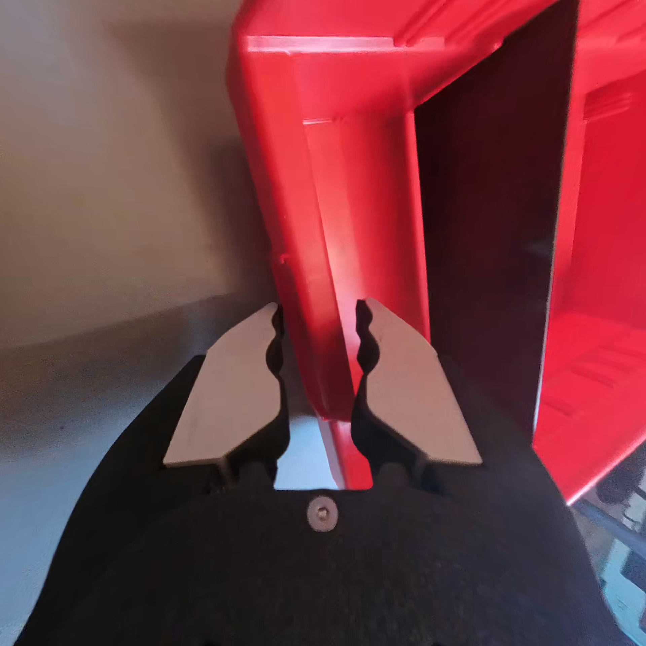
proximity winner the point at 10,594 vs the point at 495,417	point at 495,417
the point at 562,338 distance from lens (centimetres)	24.0
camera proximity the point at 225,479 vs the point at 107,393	point at 225,479
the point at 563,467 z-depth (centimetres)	15.1
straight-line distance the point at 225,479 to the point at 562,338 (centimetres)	29.5
